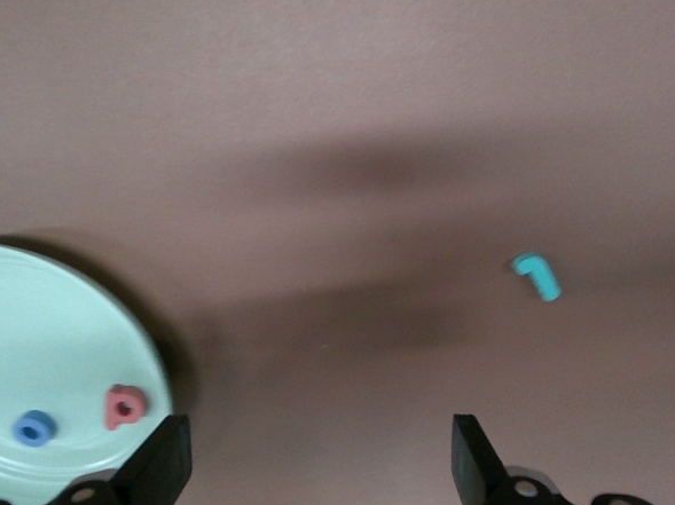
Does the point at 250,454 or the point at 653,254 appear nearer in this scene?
the point at 653,254

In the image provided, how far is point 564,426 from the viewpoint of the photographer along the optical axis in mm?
298

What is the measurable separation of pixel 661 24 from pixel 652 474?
0.972 feet

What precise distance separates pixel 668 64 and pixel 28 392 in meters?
0.430

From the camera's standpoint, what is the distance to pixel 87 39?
23.3cm

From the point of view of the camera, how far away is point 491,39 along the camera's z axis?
0.225 m

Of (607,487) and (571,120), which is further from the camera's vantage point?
(607,487)

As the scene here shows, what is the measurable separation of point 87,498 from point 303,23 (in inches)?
8.54

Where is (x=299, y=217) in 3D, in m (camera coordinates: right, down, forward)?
(-0.022, -0.021, 0.259)

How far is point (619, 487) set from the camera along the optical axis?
313 millimetres

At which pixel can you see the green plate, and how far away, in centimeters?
[62, 322], 28.1 centimeters

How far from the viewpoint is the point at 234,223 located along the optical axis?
261 mm

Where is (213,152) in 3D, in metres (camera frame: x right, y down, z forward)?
(-0.069, -0.055, 0.249)

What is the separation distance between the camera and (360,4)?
0.730ft

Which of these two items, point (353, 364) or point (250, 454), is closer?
point (353, 364)

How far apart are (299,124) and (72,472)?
0.932 ft

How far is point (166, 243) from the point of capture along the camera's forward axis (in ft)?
0.873

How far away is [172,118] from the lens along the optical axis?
9.60 inches
